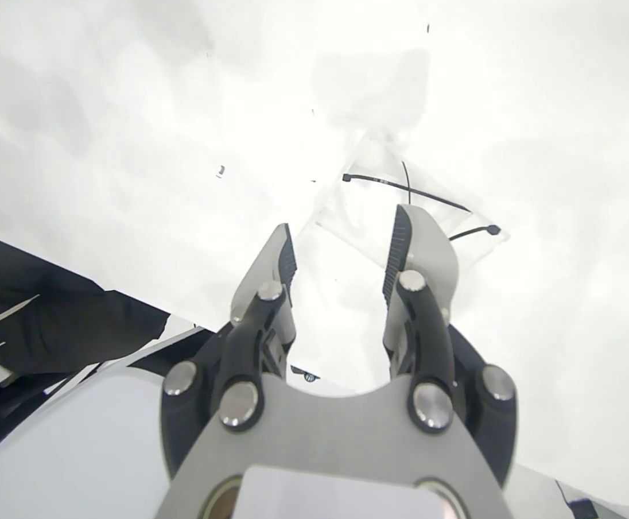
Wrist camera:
Looking at this photo, would you say point (599,340) is nearer to the camera than point (98,392)?
a: Yes b: No
=> a: Yes
Can you estimate how far point (98,392) is from point (599,340)?
a: 5.8 centimeters b: 50.1 centimeters c: 11.9 centimeters d: 24.4 centimeters
=> b: 50.1 centimeters
From where this photo was taken, how far away is point (549,446)?
a: 43.2 centimeters b: 71.9 centimeters c: 15.6 centimeters d: 26.0 centimeters
=> d: 26.0 centimeters
nearer the camera? point (604,405) or point (132,437)
a: point (604,405) b: point (132,437)
=> a: point (604,405)
Can you see whether point (473,505) or point (565,82) is farther from the camera?
a: point (565,82) b: point (473,505)
=> a: point (565,82)
